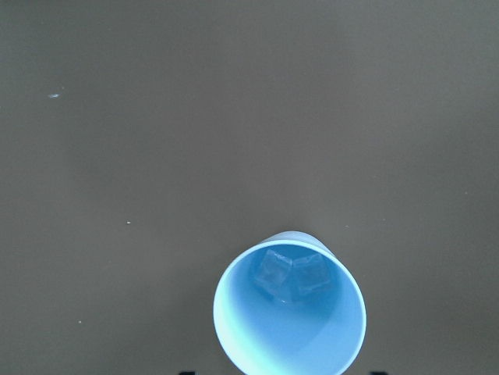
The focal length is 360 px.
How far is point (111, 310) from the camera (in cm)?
29.1
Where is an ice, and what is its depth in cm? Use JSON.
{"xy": [285, 275], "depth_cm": 26.3}
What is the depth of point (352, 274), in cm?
25.8
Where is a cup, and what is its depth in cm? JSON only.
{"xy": [297, 337], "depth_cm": 22.7}
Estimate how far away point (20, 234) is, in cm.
30.1
